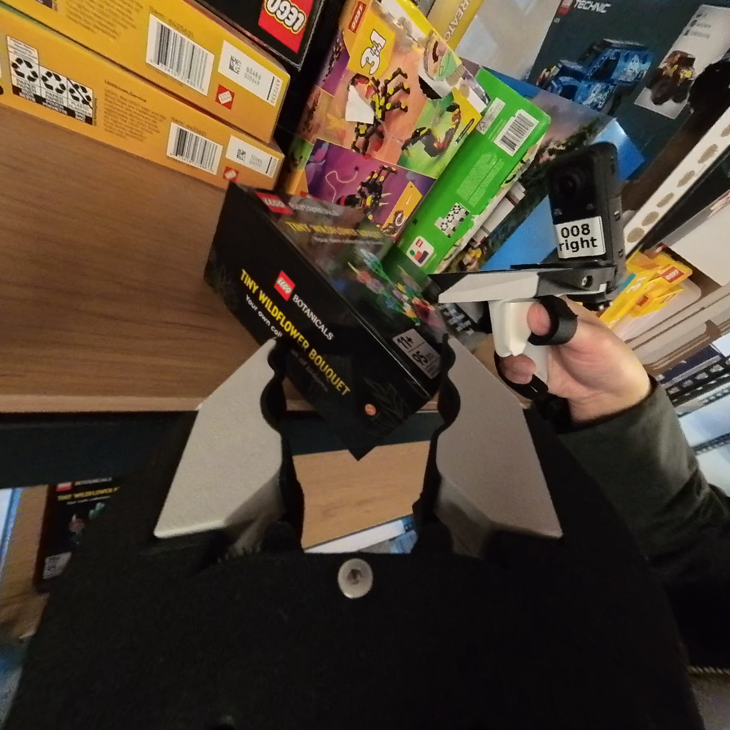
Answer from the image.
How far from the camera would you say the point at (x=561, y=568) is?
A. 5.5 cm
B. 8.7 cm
A. 5.5 cm
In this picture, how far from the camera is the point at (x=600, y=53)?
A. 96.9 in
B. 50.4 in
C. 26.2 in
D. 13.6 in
D. 13.6 in
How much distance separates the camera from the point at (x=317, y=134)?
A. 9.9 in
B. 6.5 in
A. 9.9 in
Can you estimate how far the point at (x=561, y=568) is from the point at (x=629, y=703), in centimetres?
1.7 cm
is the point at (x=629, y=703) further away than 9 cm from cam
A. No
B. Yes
A. No
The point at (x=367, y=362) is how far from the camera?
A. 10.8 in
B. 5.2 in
B. 5.2 in
